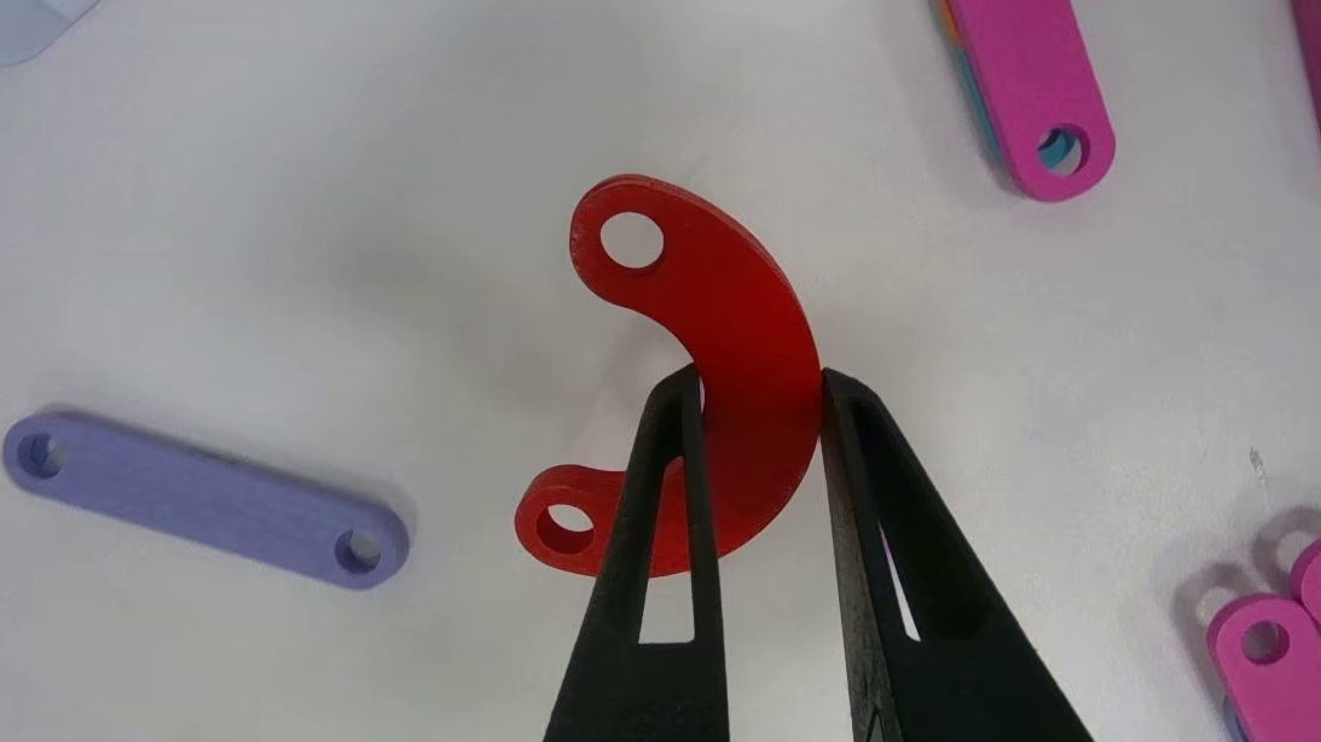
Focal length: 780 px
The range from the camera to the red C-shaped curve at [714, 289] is 12 cm.
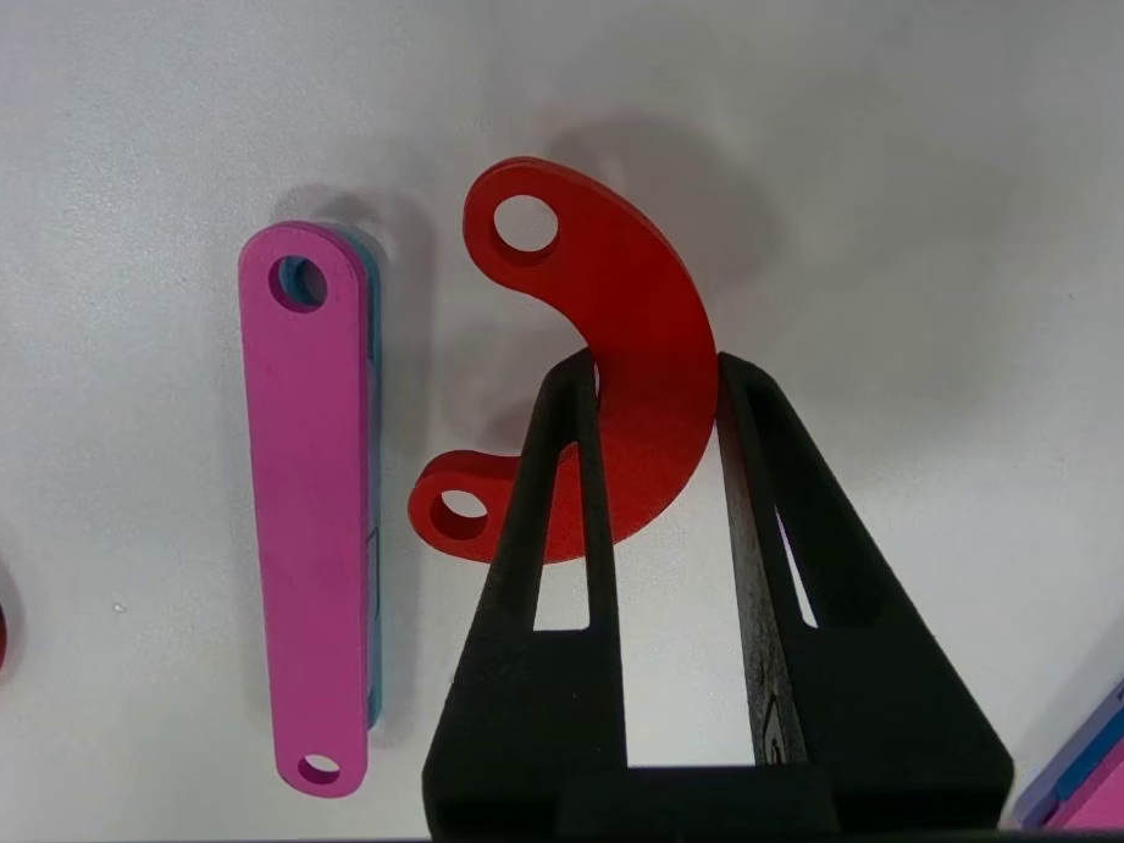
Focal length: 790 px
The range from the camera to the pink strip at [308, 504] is 14 cm.
